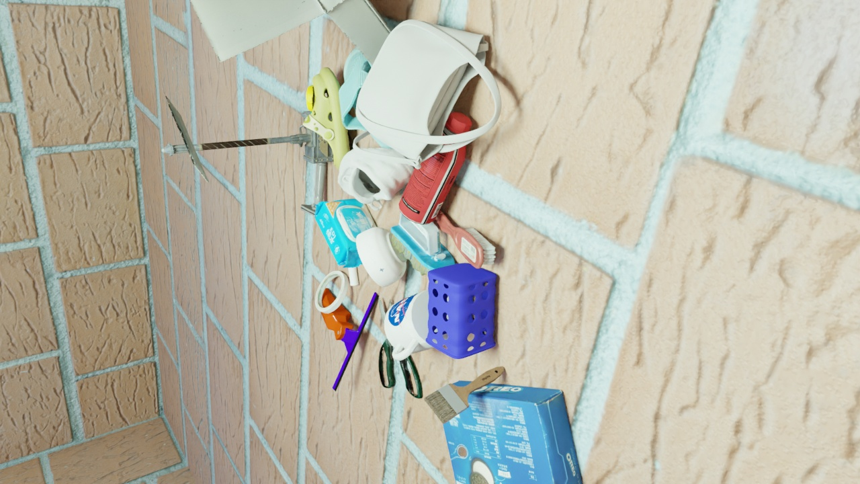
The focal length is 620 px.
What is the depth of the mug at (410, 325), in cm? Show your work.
Opposite edges: (428, 289), (395, 360)
True span ~ 12.7 cm
Span in pixels = sqrt((428 - 395)**2 + (360 - 289)**2) = 78 px
Depth = focal length * true span / span in pixels = 620 * 12.7 / 78 = 100.9 cm
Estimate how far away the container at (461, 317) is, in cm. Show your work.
Opposite edges: (461, 263), (461, 358)
True span ~ 14.2 cm
Span in pixels = 358 - 263 = 95 px
Depth = focal length * true span / span in pixels = 620 * 14.2 / 95 = 92.7 cm
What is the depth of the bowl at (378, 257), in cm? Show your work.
Opposite edges: (365, 230), (393, 283)
True span ~ 10.4 cm
Span in pixels = sqrt((393 - 365)**2 + (283 - 230)**2) = 60 px
Depth = focal length * true span / span in pixels = 620 * 10.4 / 60 = 107.5 cm
